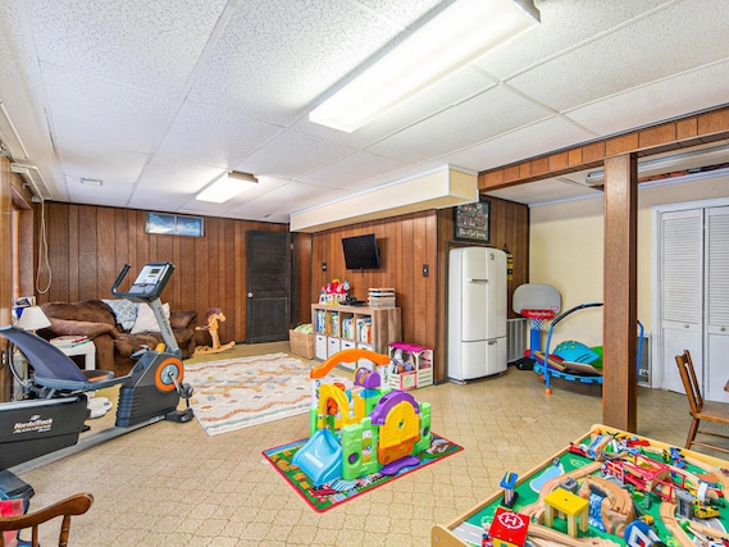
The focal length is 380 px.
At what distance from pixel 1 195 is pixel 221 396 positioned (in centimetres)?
261

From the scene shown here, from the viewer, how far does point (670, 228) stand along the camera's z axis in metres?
4.27

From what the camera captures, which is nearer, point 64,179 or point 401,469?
point 401,469

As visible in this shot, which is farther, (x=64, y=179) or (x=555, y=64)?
(x=64, y=179)

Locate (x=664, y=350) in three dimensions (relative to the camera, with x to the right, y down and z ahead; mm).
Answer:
(3543, 908, 4337)

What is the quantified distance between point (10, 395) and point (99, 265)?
117 inches

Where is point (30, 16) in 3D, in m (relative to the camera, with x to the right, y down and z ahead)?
(-1.39, -1.07, 1.66)

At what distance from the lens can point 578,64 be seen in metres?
1.96

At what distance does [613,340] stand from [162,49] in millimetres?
3493

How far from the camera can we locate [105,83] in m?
2.25

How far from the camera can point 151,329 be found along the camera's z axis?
5.83 meters

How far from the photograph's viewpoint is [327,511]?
2166 millimetres

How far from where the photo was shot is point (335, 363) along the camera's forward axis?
111 inches

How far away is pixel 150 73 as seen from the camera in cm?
212

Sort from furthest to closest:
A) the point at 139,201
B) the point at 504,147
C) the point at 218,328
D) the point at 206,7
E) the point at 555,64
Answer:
the point at 218,328 → the point at 139,201 → the point at 504,147 → the point at 555,64 → the point at 206,7

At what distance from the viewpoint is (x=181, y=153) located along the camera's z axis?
138 inches

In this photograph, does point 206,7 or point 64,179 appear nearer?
point 206,7

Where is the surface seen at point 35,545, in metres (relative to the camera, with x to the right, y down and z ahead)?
(-0.97, 0.81, 1.18)

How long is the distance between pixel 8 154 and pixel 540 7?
422 centimetres

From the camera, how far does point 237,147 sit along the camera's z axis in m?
3.33

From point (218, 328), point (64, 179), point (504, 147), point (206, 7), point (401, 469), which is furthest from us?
point (218, 328)

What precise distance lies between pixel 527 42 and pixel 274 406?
11.8 feet

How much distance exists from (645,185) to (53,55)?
18.1 ft
